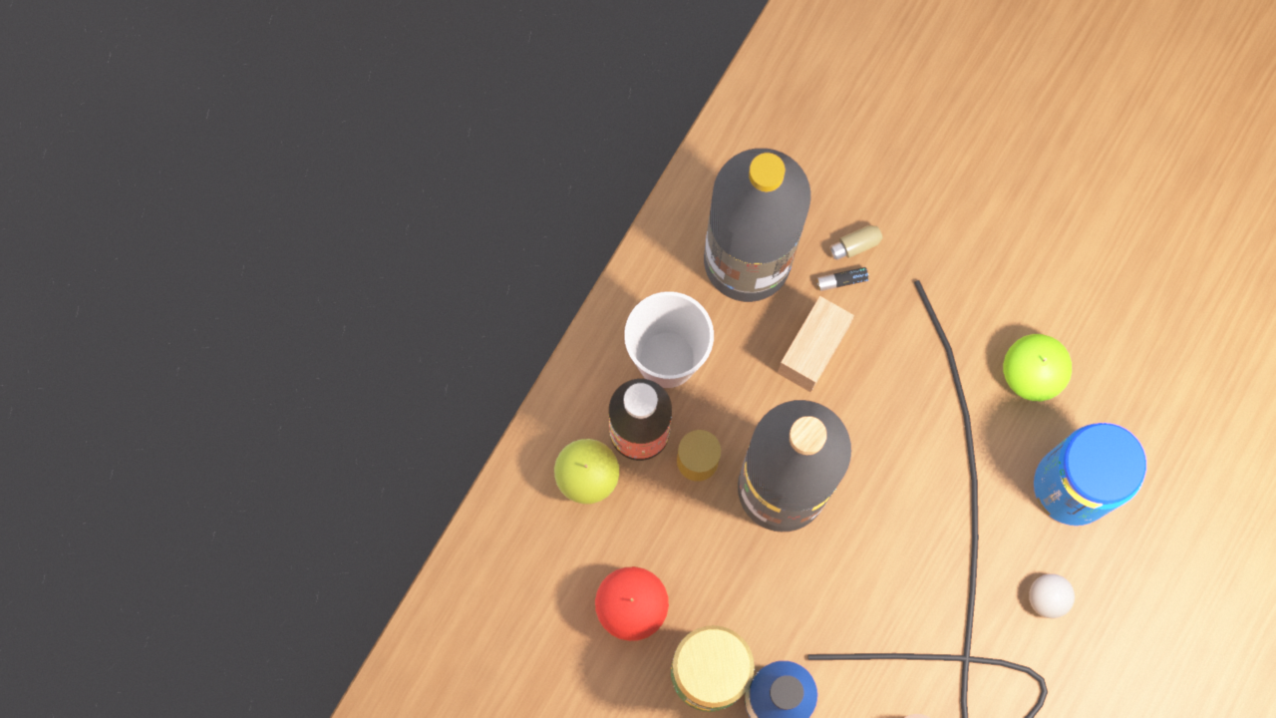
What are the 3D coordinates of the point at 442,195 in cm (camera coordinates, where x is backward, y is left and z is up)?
(-293.2, 26.6, 22.1)

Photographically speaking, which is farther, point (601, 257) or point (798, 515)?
point (601, 257)

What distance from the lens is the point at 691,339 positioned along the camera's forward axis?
2.12 metres

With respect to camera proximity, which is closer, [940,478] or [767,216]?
[767,216]

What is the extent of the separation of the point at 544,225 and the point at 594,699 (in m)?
1.00

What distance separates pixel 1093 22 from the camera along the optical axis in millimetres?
2208

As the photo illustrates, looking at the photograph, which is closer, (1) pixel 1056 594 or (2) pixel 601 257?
(1) pixel 1056 594

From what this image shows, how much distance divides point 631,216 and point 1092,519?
3.414 feet

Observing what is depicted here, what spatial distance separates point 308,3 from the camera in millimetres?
2986

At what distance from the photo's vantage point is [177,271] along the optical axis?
9.544ft

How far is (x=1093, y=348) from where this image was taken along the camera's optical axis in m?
2.14

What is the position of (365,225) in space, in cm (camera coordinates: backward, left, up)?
(-292.3, 36.9, 18.0)

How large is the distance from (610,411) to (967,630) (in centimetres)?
41.0

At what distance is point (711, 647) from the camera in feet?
6.46

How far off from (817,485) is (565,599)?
0.34 m

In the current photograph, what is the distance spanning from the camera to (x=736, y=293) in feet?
6.96

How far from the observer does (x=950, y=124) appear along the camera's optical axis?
218.5cm
